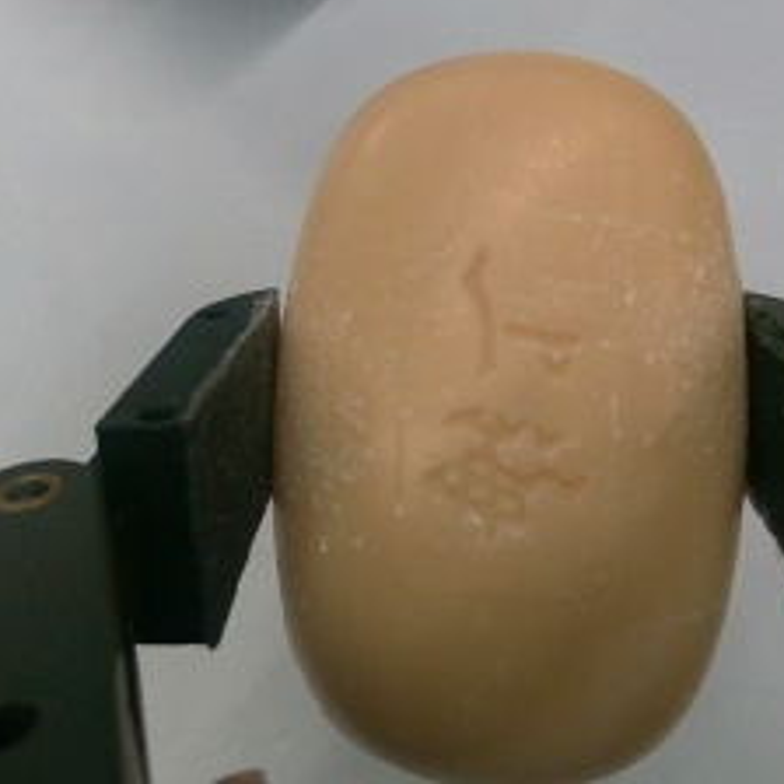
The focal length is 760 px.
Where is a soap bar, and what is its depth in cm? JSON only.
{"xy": [509, 404], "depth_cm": 7.6}
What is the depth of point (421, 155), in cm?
8.3
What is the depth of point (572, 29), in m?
0.21
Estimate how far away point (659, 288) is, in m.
0.08
